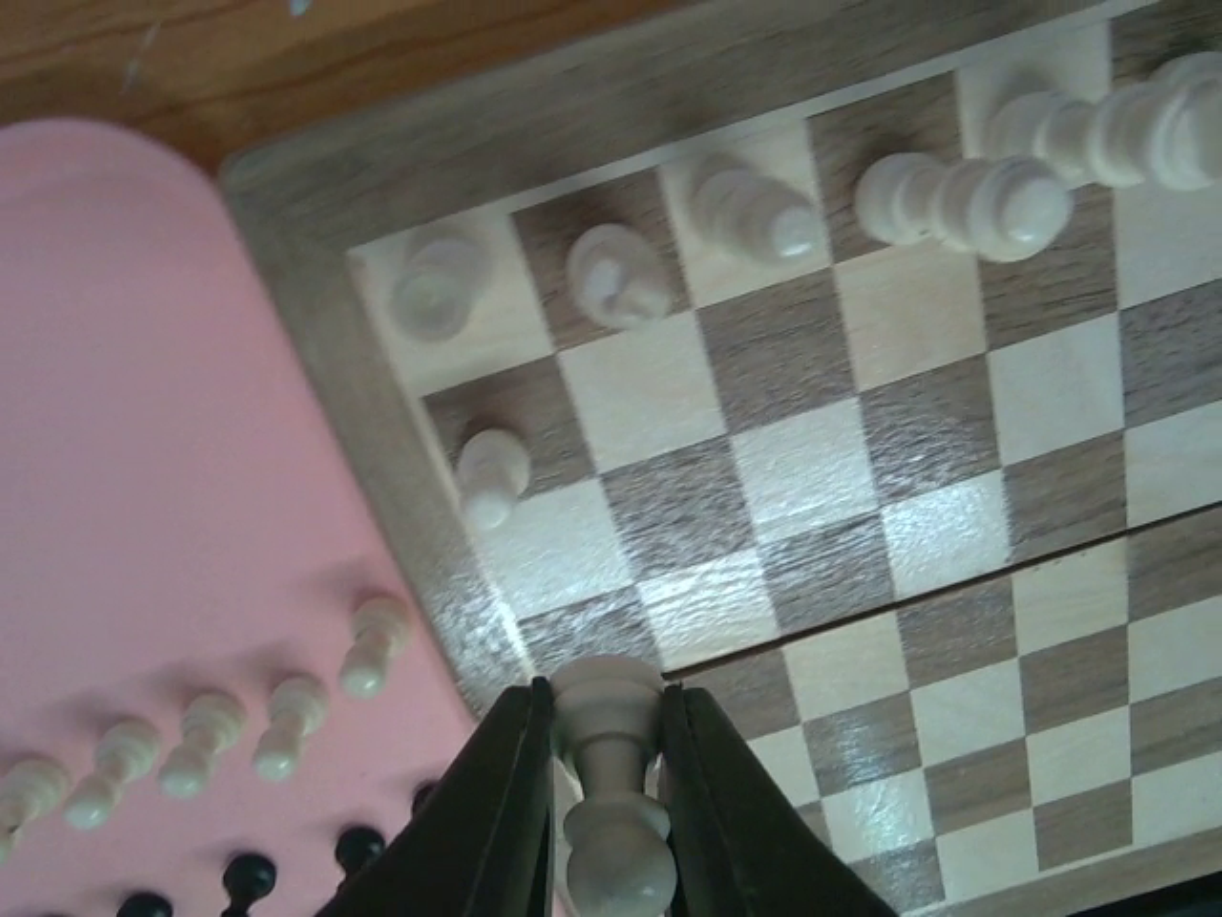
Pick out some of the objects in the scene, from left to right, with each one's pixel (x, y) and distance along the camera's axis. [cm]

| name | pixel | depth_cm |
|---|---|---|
| pink tray | [180, 512] | 18.7 |
| black chess pawn | [249, 877] | 22.7 |
| black chess pawn | [356, 847] | 22.9 |
| wooden chessboard | [604, 341] | 15.9 |
| white chess rook | [1165, 130] | 10.9 |

